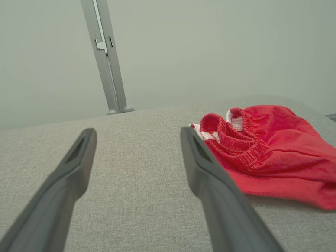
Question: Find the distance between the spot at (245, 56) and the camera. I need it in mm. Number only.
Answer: 721

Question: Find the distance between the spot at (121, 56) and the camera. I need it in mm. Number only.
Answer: 641

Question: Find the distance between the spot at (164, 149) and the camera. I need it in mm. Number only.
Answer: 332

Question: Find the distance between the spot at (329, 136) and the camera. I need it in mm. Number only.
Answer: 358

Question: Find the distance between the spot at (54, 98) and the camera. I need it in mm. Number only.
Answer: 663

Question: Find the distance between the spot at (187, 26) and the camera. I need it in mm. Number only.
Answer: 636

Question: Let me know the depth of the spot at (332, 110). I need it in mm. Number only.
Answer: 910

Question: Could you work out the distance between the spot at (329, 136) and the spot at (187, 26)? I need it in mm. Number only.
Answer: 456

